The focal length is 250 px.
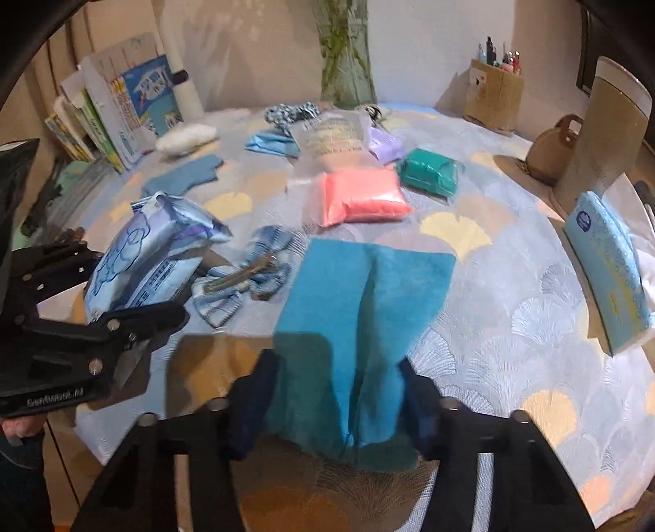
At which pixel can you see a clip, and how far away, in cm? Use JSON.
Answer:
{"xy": [244, 276], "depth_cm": 14.7}

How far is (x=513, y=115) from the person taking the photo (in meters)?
0.249

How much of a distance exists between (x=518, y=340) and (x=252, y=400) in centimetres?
14.9

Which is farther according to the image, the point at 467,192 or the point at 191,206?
the point at 467,192

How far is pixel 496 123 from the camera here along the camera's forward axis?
10.52 inches

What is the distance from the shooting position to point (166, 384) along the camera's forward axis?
124mm

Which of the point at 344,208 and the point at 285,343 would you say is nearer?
the point at 285,343

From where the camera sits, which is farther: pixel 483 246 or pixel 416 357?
pixel 483 246

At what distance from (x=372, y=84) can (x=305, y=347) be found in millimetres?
421

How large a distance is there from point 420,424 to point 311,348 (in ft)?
0.212

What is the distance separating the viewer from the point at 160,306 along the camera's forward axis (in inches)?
4.68

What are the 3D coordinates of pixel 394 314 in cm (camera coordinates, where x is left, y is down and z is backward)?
(-2.9, 1.1, -11.1)

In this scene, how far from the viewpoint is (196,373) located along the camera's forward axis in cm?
12.9

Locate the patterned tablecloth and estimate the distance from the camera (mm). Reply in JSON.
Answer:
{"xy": [511, 327], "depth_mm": 127}

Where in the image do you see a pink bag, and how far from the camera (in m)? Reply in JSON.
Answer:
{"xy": [360, 196], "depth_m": 0.165}

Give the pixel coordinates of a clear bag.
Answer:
(331, 138)

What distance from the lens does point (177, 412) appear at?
115 mm

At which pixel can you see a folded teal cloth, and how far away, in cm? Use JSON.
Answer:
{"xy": [360, 310], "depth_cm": 12.2}

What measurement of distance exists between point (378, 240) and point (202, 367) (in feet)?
0.464

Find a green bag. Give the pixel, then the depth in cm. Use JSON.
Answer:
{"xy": [430, 172], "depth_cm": 17.5}

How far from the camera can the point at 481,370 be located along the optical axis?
0.382 feet

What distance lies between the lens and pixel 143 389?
0.401 feet

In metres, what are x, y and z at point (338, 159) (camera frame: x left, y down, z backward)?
(-0.007, -0.105, -0.185)
